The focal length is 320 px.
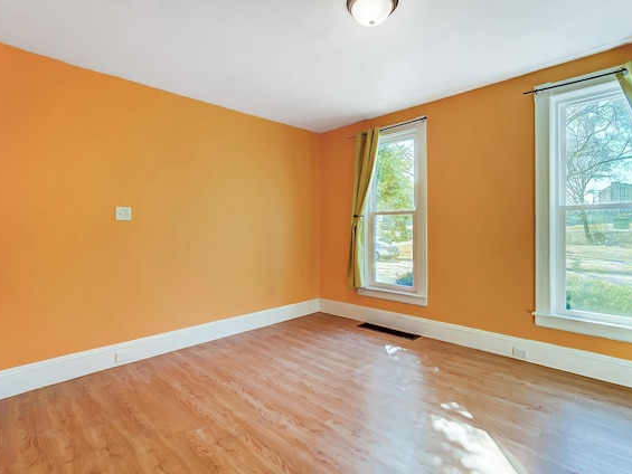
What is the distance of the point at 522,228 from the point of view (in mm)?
2800

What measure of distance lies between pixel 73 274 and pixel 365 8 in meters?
2.90

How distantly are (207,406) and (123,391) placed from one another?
716 millimetres

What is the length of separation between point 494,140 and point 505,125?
0.14 metres

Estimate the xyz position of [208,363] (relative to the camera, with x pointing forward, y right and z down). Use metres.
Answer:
(2.87, -0.95, 1.13)

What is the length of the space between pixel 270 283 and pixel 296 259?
1.76 ft

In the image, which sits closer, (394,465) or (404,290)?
(394,465)

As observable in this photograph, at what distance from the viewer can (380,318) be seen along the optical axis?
12.7ft

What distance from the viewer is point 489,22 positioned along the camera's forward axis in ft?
6.74

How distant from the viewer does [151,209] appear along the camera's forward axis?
3063mm

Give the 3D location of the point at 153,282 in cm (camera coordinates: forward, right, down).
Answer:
(309, -155, 43)

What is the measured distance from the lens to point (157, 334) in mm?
3096

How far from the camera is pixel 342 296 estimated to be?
4327 millimetres

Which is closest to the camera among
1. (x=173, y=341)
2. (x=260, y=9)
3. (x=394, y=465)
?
(x=394, y=465)

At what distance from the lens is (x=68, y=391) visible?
240cm

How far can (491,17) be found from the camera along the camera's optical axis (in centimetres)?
200

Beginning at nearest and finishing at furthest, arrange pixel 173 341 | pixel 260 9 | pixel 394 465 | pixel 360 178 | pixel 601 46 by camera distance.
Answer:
1. pixel 394 465
2. pixel 260 9
3. pixel 601 46
4. pixel 173 341
5. pixel 360 178

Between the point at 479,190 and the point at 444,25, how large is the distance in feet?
5.16

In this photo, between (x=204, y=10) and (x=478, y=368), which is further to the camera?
(x=478, y=368)

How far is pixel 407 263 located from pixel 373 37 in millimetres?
2350

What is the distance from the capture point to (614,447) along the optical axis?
1682 mm

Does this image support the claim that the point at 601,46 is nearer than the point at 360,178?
Yes

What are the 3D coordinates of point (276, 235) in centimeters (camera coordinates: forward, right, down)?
(413, -50, -2)
